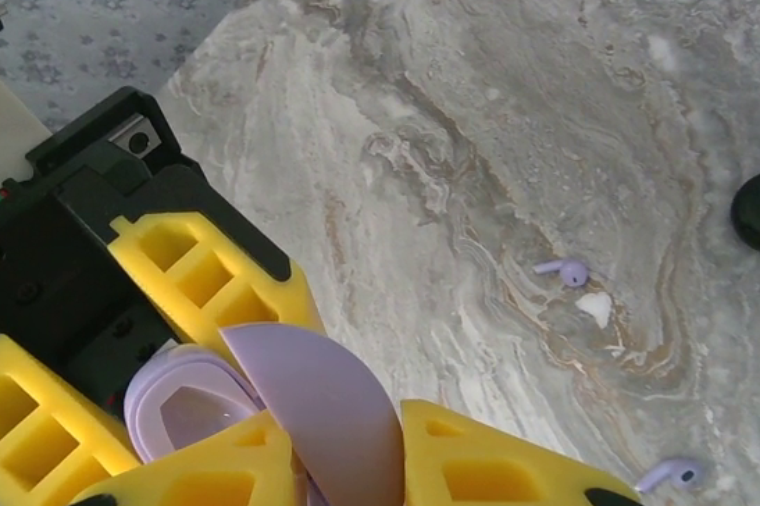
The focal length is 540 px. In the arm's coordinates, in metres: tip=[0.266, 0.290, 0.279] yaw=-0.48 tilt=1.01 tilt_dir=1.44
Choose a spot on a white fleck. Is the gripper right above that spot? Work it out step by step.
White fleck: pixel (660, 46)
Spot straight below the gripper: (348, 432)
Offset right in the picture ≈ 0.110 m
Offset up in the picture ≈ 0.263 m
Picture right, in the arm's axes = (cos(yaw), sin(yaw)) = (cos(-0.48), sin(-0.48)) = (0.887, -0.462)
Picture up, in the arm's axes = (-sin(yaw), cos(yaw)) = (0.462, 0.887)
Move = offset right · picture right + offset up · picture up = 0.110 · (0.887, -0.462) + 0.263 · (0.462, 0.887) = (0.219, 0.182) m
Target = tip + move = (0.266, 0.290) + (0.219, 0.182) = (0.485, 0.472) m
Length of the move = √(0.219² + 0.182²) = 0.285 m
Lined up (within 0.02 m)? 0.285 ≥ 0.02, so no
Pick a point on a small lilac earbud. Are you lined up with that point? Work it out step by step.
Small lilac earbud: pixel (573, 271)
Spot straight below the gripper: (348, 432)
Offset right in the picture ≈ 0.024 m
Offset up in the picture ≈ 0.115 m
Picture right, in the arm's axes = (cos(yaw), sin(yaw)) = (cos(-0.48), sin(-0.48)) = (0.887, -0.462)
Picture up, in the arm's axes = (-sin(yaw), cos(yaw)) = (0.462, 0.887)
Move = offset right · picture right + offset up · picture up = 0.024 · (0.887, -0.462) + 0.115 · (0.462, 0.887) = (0.074, 0.091) m
Target = tip + move = (0.266, 0.290) + (0.074, 0.091) = (0.340, 0.381) m
Length of the move = √(0.074² + 0.091²) = 0.117 m
Lined up (within 0.02 m)? 0.117 ≥ 0.02, so no
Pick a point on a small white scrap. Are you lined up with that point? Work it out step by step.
Small white scrap: pixel (595, 303)
Spot straight below the gripper: (348, 432)
Offset right in the picture ≈ 0.031 m
Offset up in the picture ≈ 0.096 m
Picture right, in the arm's axes = (cos(yaw), sin(yaw)) = (cos(-0.48), sin(-0.48)) = (0.887, -0.462)
Picture up, in the arm's axes = (-sin(yaw), cos(yaw)) = (0.462, 0.887)
Move = offset right · picture right + offset up · picture up = 0.031 · (0.887, -0.462) + 0.096 · (0.462, 0.887) = (0.072, 0.071) m
Target = tip + move = (0.266, 0.290) + (0.072, 0.071) = (0.338, 0.361) m
Length of the move = √(0.072² + 0.071²) = 0.101 m
Lined up (within 0.02 m)? 0.101 ≥ 0.02, so no
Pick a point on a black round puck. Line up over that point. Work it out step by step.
Black round puck: pixel (759, 205)
Spot straight below the gripper: (348, 432)
Offset right in the picture ≈ 0.123 m
Offset up in the picture ≈ 0.128 m
Picture right, in the arm's axes = (cos(yaw), sin(yaw)) = (cos(-0.48), sin(-0.48)) = (0.887, -0.462)
Picture up, in the arm's axes = (-sin(yaw), cos(yaw)) = (0.462, 0.887)
Move = offset right · picture right + offset up · picture up = 0.123 · (0.887, -0.462) + 0.128 · (0.462, 0.887) = (0.168, 0.057) m
Target = tip + move = (0.266, 0.290) + (0.168, 0.057) = (0.434, 0.347) m
Length of the move = √(0.168² + 0.057²) = 0.177 m
Lined up to begin with (within 0.02 m)? 0.177 ≥ 0.02, so no
